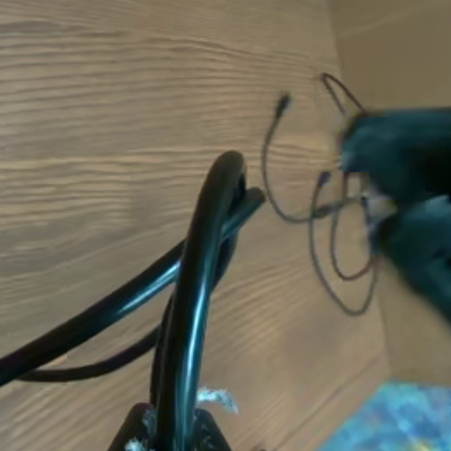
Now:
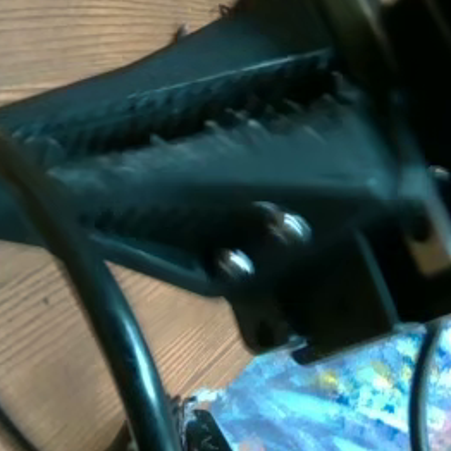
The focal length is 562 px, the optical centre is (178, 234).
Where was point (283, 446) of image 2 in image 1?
out of view
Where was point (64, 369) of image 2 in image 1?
hidden
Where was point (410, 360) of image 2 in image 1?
out of view
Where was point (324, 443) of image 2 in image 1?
out of view
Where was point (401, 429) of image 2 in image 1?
out of view
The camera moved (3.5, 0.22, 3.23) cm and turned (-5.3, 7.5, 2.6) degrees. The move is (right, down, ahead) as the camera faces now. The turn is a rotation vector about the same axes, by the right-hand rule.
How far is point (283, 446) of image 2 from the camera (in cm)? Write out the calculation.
In image 1: out of view, so can't triangulate
Estimated depth ~ 112.7 cm
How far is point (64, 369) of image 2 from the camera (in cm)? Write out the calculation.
In image 1: hidden, so can't triangulate
Estimated depth ~ 53.6 cm
